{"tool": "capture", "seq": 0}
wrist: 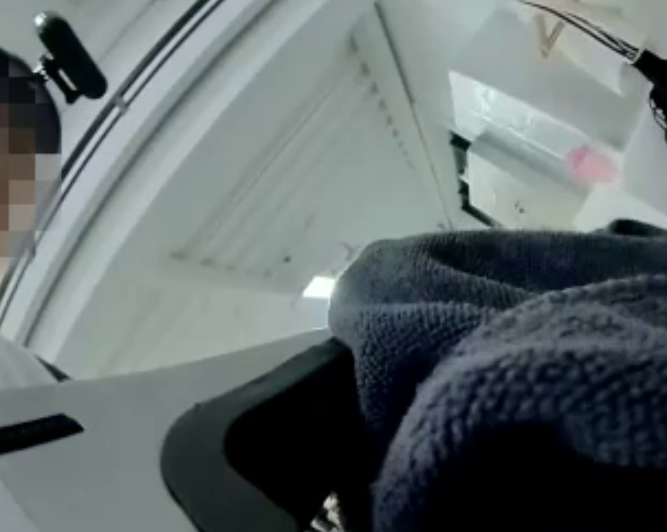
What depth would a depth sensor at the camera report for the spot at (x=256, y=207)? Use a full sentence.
The z-distance from the camera to the spot at (x=256, y=207) is 225 centimeters.
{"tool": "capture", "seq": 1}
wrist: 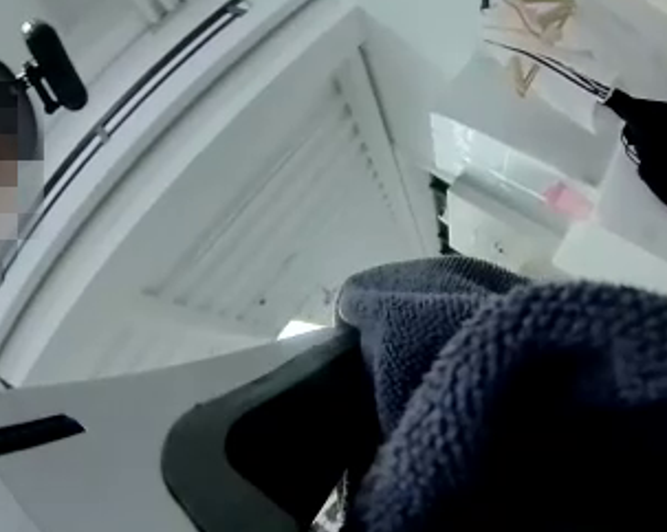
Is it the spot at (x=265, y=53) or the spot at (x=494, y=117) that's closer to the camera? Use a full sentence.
Between the spot at (x=265, y=53) and the spot at (x=494, y=117), the one more in the foreground is the spot at (x=494, y=117).
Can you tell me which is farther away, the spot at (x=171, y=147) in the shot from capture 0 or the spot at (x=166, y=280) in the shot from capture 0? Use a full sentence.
Measured from the camera, the farther of the spot at (x=171, y=147) in the shot from capture 0 and the spot at (x=166, y=280) in the shot from capture 0 is the spot at (x=166, y=280) in the shot from capture 0.
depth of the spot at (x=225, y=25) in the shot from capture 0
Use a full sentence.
In camera coordinates, the spot at (x=225, y=25) in the shot from capture 0 has a depth of 124 centimeters.
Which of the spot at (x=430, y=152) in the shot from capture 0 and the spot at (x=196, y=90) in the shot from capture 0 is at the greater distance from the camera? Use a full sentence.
Comparing the spot at (x=430, y=152) in the shot from capture 0 with the spot at (x=196, y=90) in the shot from capture 0, the object at greater depth is the spot at (x=430, y=152) in the shot from capture 0.
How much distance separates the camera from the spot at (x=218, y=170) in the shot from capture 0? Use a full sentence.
The spot at (x=218, y=170) in the shot from capture 0 lies at roughly 158 centimeters from the camera.
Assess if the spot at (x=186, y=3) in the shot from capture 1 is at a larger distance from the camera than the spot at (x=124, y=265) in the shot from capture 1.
yes
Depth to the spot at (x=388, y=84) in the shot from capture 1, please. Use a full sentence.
Measured from the camera, the spot at (x=388, y=84) in the shot from capture 1 is 173 centimeters away.
